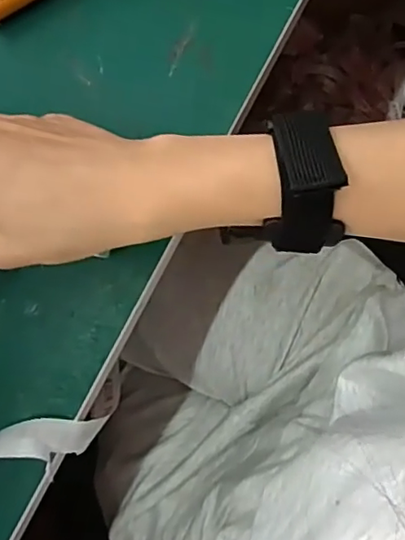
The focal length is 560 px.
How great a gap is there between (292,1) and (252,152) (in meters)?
0.130

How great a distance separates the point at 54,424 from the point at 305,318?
0.723ft

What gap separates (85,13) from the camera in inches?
12.29

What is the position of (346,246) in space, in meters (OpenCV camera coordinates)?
(0.131, -0.023, 0.492)

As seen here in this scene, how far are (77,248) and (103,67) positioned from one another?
13.0 centimetres

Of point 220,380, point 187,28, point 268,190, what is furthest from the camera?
point 220,380

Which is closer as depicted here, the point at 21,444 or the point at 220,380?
the point at 21,444

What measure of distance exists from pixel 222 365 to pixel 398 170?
0.299 meters

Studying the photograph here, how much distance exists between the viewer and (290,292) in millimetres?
469

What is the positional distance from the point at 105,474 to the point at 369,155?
15.52 inches

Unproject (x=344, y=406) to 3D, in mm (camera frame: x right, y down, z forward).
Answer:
(89, 81, 351)

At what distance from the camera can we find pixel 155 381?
1.729 feet

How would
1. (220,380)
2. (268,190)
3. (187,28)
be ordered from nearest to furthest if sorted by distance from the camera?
(268,190), (187,28), (220,380)

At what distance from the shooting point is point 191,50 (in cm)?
30.4

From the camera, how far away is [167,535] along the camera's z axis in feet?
1.523

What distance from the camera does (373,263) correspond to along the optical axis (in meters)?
0.481

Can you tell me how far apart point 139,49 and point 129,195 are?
0.420 feet

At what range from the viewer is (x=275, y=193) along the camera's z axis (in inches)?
8.60

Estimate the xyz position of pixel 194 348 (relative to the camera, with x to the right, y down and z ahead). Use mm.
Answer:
(-3, 60, 482)

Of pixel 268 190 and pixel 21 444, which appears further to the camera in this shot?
pixel 21 444

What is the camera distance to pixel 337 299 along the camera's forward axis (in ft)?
1.527

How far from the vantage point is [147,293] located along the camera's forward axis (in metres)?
0.313
